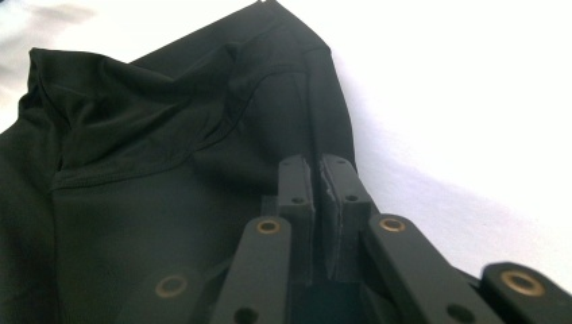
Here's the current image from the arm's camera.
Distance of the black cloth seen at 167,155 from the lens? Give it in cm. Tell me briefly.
That's 17.9 cm.
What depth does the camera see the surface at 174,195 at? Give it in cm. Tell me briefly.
Depth: 16.6 cm.
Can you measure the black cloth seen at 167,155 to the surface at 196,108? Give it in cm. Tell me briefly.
That's roughly 3.6 cm.
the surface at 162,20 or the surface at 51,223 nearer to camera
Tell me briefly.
Going with the surface at 51,223.
